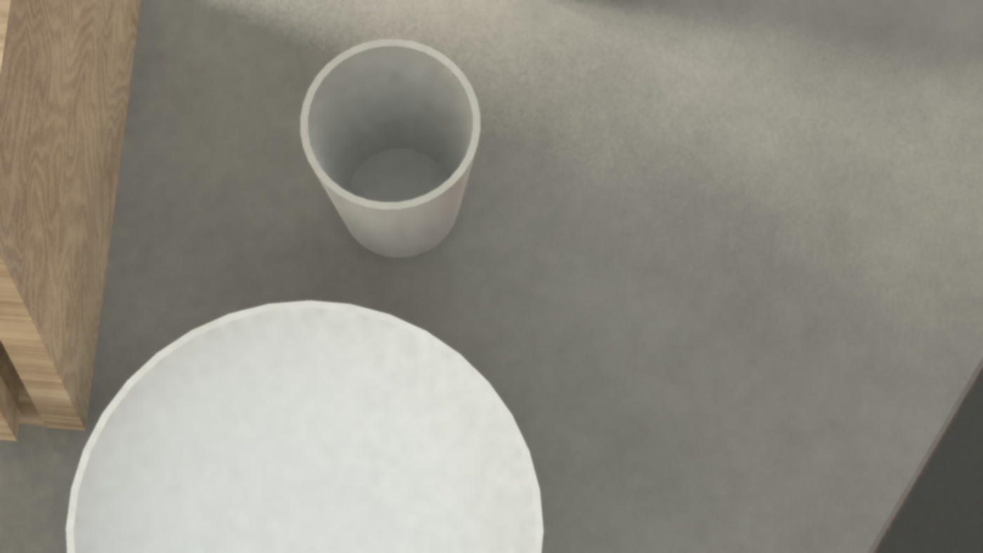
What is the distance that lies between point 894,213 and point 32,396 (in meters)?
0.376

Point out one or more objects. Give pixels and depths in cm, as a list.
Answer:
- cup [392, 142]: 159.4 cm

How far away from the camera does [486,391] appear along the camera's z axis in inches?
58.95

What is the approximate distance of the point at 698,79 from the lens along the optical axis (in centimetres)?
161.1

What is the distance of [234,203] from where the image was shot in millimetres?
1598

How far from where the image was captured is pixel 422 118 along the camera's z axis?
1.566 metres

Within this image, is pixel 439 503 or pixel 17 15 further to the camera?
pixel 439 503

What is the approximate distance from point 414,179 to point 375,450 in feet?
0.401

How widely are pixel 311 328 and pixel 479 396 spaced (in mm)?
76

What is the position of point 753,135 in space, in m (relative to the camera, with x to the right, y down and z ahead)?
(0.113, -0.061, 1.603)

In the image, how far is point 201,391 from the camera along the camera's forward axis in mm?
1536

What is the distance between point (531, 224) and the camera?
5.227ft

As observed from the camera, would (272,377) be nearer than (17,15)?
No

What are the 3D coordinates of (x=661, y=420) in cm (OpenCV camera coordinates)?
(7.2, 6.1, 156.7)

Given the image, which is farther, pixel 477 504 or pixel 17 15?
pixel 477 504

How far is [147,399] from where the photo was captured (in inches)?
59.77

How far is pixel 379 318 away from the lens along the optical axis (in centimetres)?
150.7

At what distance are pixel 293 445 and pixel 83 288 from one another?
0.111 metres
